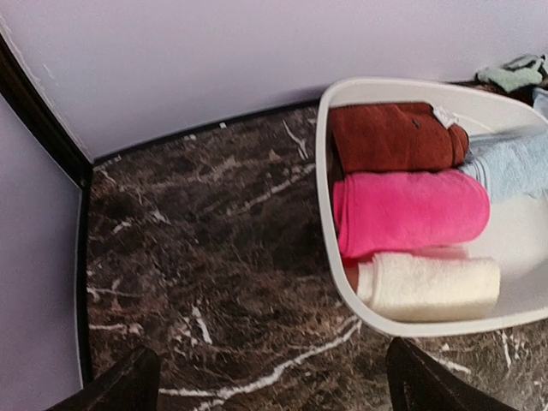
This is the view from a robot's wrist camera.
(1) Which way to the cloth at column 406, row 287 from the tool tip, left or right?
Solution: right
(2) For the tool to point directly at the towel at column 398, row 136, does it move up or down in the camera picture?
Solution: up
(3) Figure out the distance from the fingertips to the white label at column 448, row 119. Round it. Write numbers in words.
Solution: twelve inches
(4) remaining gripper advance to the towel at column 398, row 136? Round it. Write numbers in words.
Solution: eight inches
